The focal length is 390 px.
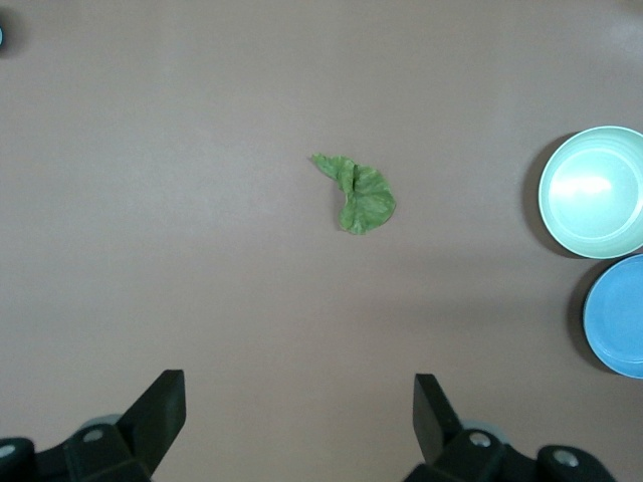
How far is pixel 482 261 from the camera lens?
611 mm

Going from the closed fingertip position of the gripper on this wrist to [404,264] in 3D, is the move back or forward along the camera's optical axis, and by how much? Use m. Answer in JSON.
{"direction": "forward", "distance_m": 0.450}

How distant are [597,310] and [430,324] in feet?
0.845

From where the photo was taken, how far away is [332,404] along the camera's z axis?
0.632 m

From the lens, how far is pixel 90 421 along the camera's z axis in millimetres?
642

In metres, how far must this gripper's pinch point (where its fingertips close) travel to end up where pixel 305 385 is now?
0.495

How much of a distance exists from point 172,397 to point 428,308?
0.530 m

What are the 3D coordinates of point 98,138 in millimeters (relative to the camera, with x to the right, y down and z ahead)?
(-355, -169, 607)

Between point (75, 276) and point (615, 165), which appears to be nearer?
point (615, 165)

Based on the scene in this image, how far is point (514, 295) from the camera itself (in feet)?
2.014

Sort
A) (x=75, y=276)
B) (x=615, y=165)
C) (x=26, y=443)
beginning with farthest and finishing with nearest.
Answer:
(x=75, y=276), (x=615, y=165), (x=26, y=443)

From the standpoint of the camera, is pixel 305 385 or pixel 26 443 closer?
pixel 26 443

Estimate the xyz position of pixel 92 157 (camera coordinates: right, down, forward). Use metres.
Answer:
(-0.366, -0.139, 0.610)

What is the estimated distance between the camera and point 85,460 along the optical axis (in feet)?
0.309

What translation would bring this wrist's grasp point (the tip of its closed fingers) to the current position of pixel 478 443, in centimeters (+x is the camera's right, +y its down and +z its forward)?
(5.1, -1.0, -6.2)

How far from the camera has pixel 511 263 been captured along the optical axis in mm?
610

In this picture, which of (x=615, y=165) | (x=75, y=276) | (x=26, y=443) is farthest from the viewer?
(x=75, y=276)

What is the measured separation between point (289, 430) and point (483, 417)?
0.317m

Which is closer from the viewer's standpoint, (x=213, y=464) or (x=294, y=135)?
(x=294, y=135)

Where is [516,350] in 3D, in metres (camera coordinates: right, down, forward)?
(0.308, 0.169, 0.620)

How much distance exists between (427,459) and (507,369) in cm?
57.4

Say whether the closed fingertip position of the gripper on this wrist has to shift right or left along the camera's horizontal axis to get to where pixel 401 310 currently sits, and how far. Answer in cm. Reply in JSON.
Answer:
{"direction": "right", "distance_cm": 13.2}

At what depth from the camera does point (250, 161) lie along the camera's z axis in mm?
606

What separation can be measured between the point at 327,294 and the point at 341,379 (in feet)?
0.460

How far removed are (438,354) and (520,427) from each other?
0.598ft

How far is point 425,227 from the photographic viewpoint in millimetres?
609

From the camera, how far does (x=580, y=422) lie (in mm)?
626
